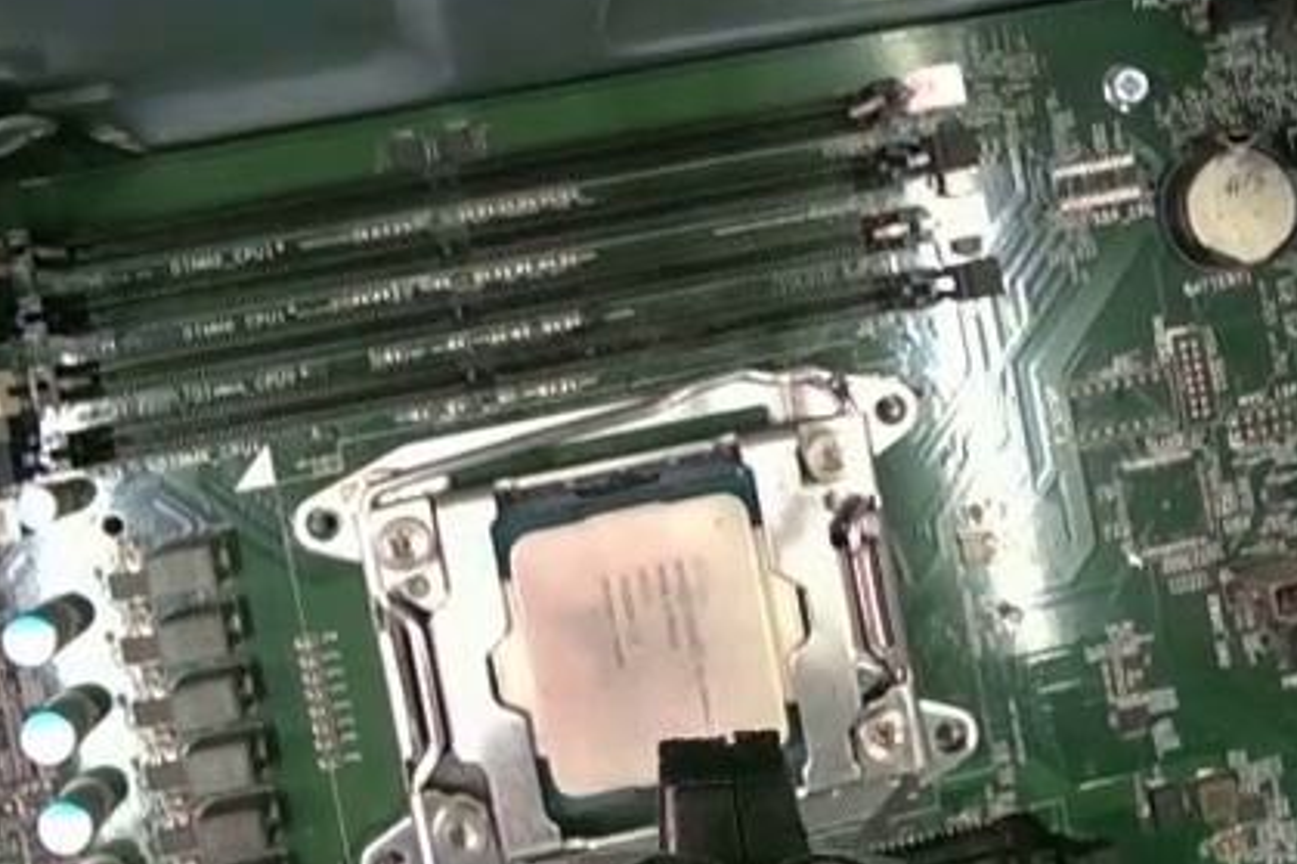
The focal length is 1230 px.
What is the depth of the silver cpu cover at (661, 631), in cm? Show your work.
Real size ≈ 8.1 cm
Opposite edges: (395, 685), (890, 585)
Apparent size = √((890 - 395)² + (685 - 585)²) = 505 px
Depth = focal length · real size / apparent size = 1230 · 8.1 / 505 = 19.7 cm
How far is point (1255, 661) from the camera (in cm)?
21.3
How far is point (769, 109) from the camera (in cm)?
20.3
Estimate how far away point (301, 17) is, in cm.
14.8
